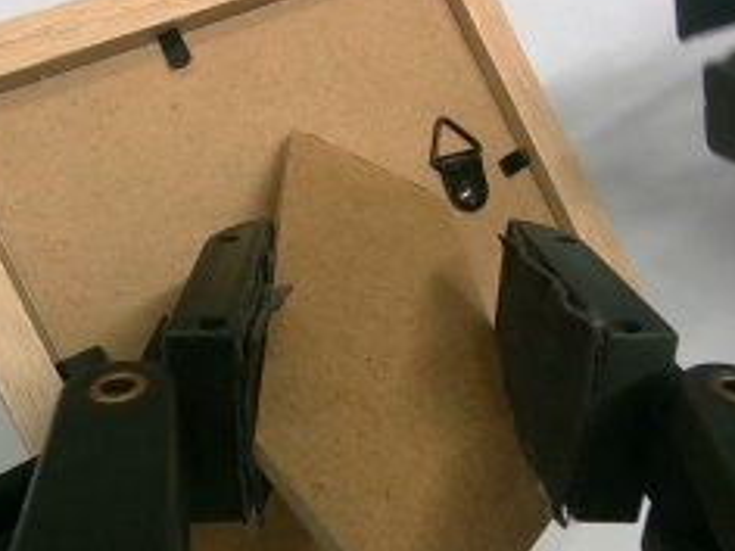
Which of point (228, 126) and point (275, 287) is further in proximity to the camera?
point (228, 126)

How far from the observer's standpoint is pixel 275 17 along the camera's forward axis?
0.399ft

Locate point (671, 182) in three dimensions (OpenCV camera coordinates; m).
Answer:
(0.095, -0.030, 0.217)

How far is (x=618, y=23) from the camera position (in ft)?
0.83

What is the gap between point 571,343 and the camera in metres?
0.08

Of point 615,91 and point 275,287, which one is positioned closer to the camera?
point 275,287

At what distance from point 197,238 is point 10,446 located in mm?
81

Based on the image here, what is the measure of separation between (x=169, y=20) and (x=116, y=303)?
4.6 cm

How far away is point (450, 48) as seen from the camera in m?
0.14

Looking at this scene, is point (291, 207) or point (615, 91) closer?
point (291, 207)

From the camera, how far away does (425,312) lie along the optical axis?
100 mm

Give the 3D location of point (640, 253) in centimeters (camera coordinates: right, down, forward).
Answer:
(7.9, -0.7, 20.1)

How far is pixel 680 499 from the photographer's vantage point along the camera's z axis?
7.1 centimetres

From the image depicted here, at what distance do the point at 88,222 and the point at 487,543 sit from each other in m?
0.07

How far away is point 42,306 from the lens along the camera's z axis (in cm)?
9.7

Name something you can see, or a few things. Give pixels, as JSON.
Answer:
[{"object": "small metal hanging ring", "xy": [462, 163]}]

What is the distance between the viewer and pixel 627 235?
0.666ft

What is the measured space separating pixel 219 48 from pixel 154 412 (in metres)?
0.07
